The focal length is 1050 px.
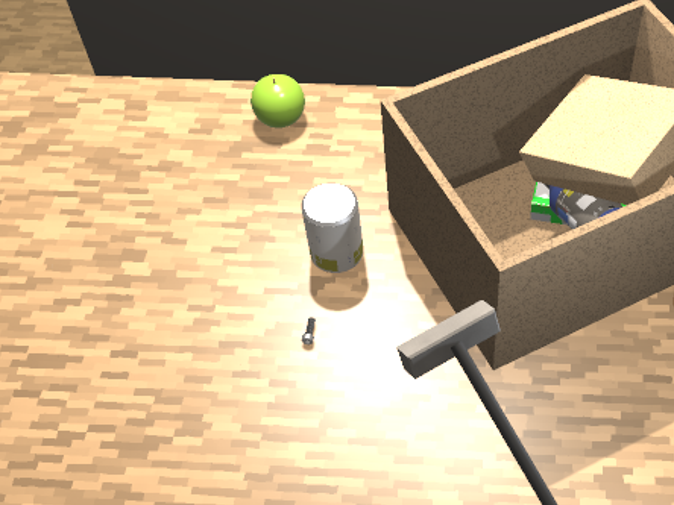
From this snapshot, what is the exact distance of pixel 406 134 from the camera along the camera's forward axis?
1.289 metres

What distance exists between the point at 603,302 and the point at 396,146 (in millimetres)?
332

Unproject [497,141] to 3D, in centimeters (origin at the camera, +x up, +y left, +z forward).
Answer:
(15.6, -22.6, 147.4)

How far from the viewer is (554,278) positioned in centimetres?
122.2

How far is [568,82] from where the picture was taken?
56.90 inches

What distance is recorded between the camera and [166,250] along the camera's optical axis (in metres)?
1.494

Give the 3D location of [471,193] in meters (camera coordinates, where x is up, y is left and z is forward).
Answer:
(0.085, -0.193, 1.504)

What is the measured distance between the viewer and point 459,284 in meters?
1.321

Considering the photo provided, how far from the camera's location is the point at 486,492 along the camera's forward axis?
4.045 feet

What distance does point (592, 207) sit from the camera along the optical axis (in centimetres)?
132.3

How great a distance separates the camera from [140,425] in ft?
4.372

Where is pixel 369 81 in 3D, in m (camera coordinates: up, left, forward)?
(0.339, -0.066, 2.108)

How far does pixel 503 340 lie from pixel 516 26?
85.8cm

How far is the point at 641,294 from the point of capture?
136.1 cm
